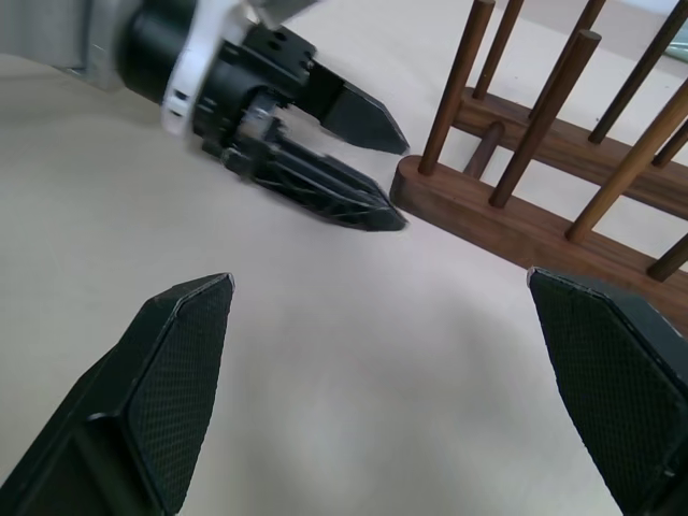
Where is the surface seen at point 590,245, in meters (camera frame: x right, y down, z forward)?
(0.111, -0.005, 0.186)

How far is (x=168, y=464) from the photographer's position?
6.7 cm

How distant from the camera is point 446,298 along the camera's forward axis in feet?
0.57

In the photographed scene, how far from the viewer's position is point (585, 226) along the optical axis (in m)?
0.18

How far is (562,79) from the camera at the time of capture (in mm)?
155

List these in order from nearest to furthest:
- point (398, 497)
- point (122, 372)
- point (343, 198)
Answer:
1. point (122, 372)
2. point (398, 497)
3. point (343, 198)

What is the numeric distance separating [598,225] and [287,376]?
184 millimetres

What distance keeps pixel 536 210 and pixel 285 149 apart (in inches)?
4.70

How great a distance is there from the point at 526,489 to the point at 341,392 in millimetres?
63

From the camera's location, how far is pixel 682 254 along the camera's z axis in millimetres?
165

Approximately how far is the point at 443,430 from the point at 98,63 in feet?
0.63

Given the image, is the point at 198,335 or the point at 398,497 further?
the point at 398,497

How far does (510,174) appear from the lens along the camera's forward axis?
18.7 centimetres

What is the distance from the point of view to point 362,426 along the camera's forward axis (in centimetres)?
13.7

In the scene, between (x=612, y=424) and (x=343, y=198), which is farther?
(x=343, y=198)

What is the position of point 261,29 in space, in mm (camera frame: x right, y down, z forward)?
(-33, -98, 181)

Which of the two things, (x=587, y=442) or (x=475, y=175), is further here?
(x=475, y=175)

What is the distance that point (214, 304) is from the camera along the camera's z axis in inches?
3.58

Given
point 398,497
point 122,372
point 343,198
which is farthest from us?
point 343,198

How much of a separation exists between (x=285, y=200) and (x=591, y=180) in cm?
18.2

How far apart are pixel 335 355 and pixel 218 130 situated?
0.343 ft

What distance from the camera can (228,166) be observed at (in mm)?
187

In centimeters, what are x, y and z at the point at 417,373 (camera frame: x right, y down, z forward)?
(2.8, 4.1, 15.1)
